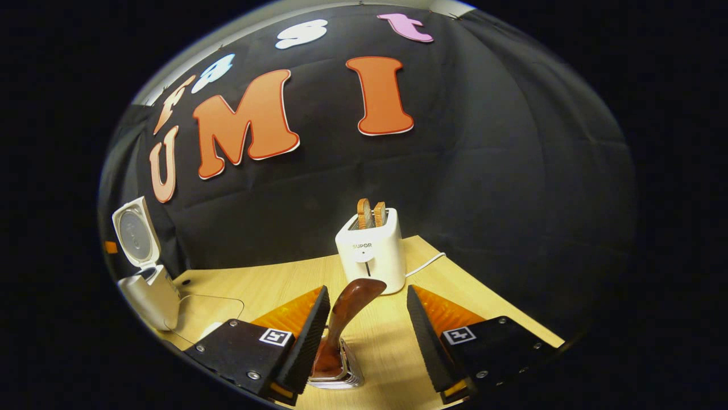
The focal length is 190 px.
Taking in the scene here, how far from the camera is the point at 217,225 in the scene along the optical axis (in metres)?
0.46

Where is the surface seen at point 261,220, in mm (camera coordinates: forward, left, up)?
(499, 323, -41)

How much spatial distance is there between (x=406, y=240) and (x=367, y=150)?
0.37 metres

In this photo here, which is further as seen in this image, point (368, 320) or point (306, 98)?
point (306, 98)

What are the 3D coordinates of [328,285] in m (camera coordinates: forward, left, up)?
(0.427, 0.095, -0.222)

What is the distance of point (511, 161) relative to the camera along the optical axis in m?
0.40

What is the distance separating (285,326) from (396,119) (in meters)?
0.55

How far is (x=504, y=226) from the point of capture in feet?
1.50

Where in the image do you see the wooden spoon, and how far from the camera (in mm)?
[354, 297], 110 mm

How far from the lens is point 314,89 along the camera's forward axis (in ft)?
1.30

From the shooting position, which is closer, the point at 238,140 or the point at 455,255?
the point at 238,140

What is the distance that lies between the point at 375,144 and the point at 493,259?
58.1 centimetres

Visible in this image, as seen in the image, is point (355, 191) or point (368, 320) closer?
point (368, 320)

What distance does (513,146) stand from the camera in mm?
378

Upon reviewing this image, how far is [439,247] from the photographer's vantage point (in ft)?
2.04

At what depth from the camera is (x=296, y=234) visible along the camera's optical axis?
54.4 cm

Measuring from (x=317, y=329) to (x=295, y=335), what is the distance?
2.6 centimetres

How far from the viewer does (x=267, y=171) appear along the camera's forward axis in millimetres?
452
